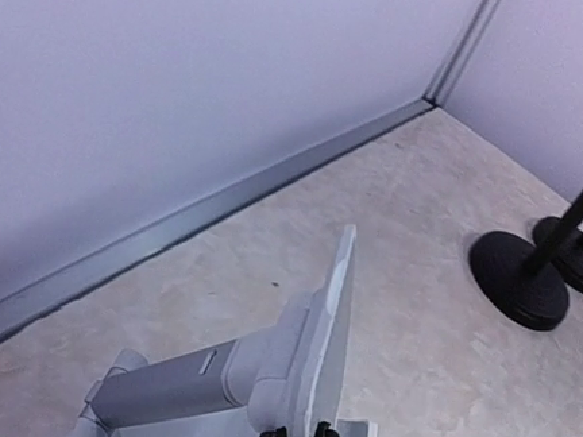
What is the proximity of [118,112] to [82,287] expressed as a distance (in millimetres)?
105

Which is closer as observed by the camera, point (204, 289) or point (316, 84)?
point (204, 289)

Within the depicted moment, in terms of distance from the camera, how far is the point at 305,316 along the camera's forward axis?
0.106 metres

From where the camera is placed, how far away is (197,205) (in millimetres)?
361

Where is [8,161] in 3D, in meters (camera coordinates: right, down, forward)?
(-0.134, -0.027, 0.197)

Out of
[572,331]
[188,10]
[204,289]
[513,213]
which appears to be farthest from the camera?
[513,213]

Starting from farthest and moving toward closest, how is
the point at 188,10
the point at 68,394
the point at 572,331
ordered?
the point at 572,331
the point at 188,10
the point at 68,394

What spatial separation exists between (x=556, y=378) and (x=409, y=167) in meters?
0.263

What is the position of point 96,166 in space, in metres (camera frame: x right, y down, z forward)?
(-0.109, -0.029, 0.252)

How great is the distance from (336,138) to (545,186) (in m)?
0.332

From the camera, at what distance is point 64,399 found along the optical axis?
20.3cm

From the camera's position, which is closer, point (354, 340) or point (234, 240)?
point (354, 340)

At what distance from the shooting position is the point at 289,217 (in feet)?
1.201

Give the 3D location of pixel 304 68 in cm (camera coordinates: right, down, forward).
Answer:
(1.0, -12.0, 36.9)

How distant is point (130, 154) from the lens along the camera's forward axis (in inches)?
10.66

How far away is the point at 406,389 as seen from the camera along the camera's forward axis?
280 mm

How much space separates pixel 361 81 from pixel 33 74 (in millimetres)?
364

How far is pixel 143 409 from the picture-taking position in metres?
0.128

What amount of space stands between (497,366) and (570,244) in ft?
0.739

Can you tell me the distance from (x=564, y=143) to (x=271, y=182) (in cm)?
50.9

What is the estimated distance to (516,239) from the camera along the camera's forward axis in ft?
1.422

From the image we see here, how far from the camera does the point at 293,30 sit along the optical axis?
0.322 metres

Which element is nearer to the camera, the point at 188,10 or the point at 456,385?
the point at 188,10
